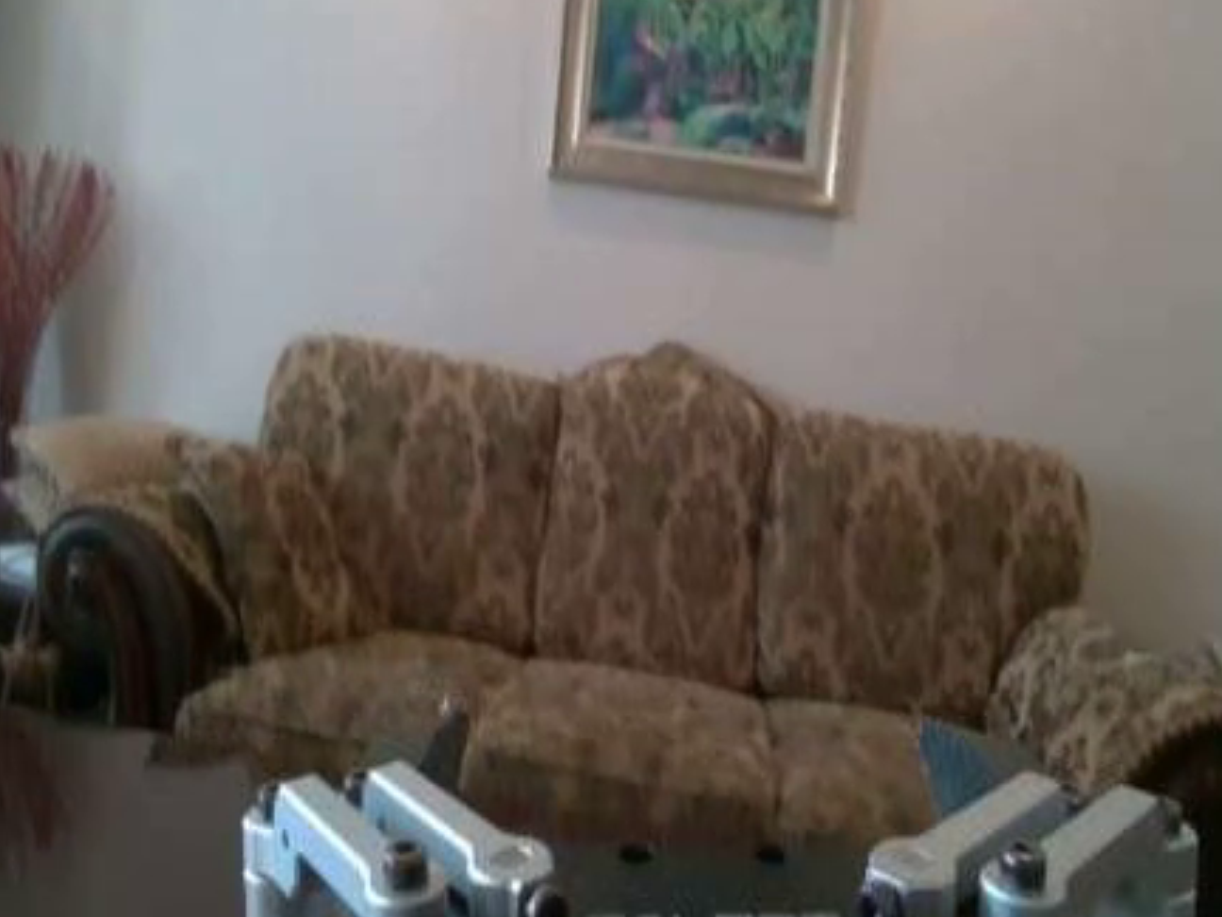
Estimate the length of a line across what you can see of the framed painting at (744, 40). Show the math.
Actual size: about 78.4 cm
Opposite edges: (564, 24), (851, 50)
Size in the image = sqrt((851 - 564)^2 + (50 - 24)^2) = 288 px
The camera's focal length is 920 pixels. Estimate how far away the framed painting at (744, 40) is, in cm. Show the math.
Depth = focal length * actual size / size in the image = 920 * 78.4 / 288 = 250.4 cm
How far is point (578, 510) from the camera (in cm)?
225.4
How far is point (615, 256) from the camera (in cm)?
255.9
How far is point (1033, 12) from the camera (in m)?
2.45
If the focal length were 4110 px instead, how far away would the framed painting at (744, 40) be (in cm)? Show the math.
Depth = focal length * actual size / size in the image = 4110 * 78.4 / 288 = 1118.8 cm
